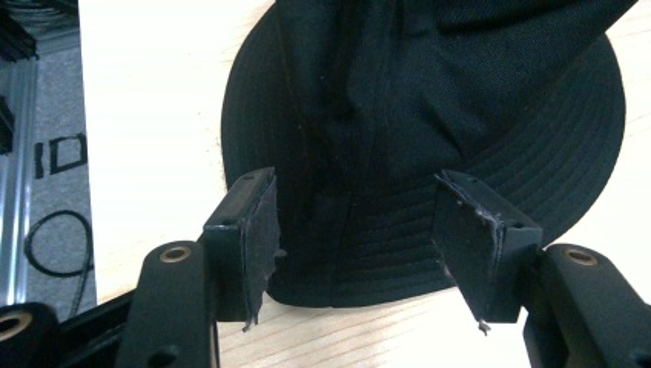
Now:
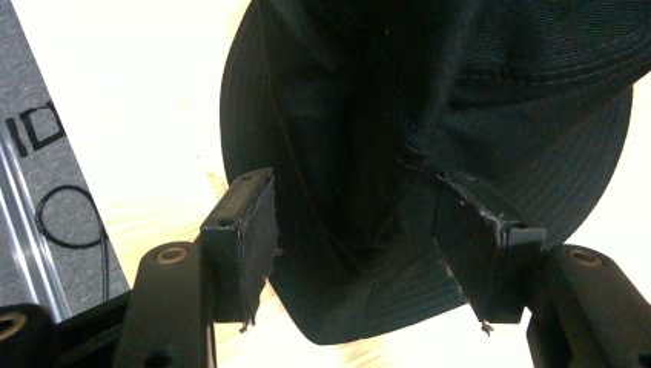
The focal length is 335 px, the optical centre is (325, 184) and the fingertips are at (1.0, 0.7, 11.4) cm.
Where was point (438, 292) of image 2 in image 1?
[424, 275]
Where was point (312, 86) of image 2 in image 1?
out of view
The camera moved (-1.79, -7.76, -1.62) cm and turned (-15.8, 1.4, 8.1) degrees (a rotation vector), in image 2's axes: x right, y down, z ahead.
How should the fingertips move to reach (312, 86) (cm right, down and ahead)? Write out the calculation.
Same point in image 1: out of view, so can't triangulate
Depth ≈ 12.9 cm
Right of the camera = (x - centre x) · depth / focal length = (312 - 325) · 12.9 / 335 = -0.5 cm
Down from the camera = (y - centre y) · depth / focal length = (86 - 184) · 12.9 / 335 = -3.8 cm
From the fingertips = (right, down, depth) - fingertips = (-0.5, -3.8, 12.9) - (1.0, 0.7, 11.4) = (-1.5, -4.5, 1.5) cm
If I closed now, would that point be between the fingertips? no
